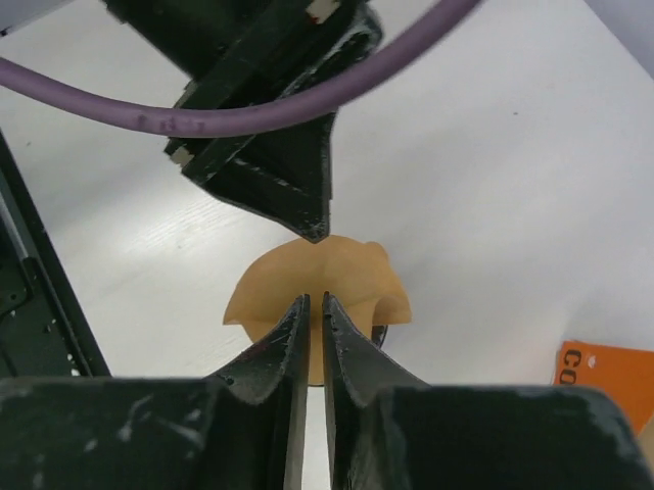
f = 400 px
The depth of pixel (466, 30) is 486 millimeters.
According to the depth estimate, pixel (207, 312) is 433 millimeters from the camera.
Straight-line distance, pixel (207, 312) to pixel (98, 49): 367 millimeters.
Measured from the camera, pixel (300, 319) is 116 millimeters away.
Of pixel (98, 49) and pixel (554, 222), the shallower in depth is pixel (554, 222).
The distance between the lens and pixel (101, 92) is 489 millimeters.
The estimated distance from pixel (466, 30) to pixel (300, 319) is 502 millimeters.
